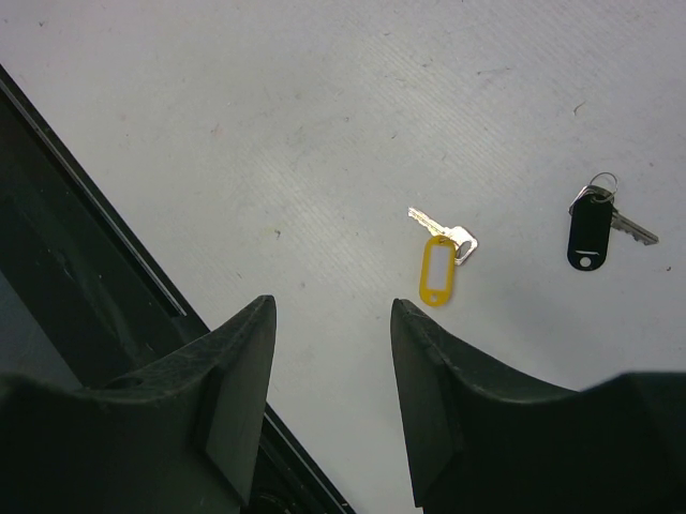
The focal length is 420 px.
Jaw opening for the long yellow tag? Answer: ~2.1cm
What is the longest measurement of the black-tagged key near column 592, row 214? Answer: ~4.9cm
Roughly how long would you say the long yellow tag is? Answer: ~4.7cm
From the camera, how far is the black-tagged key near column 592, row 214? Answer: ~26.1cm
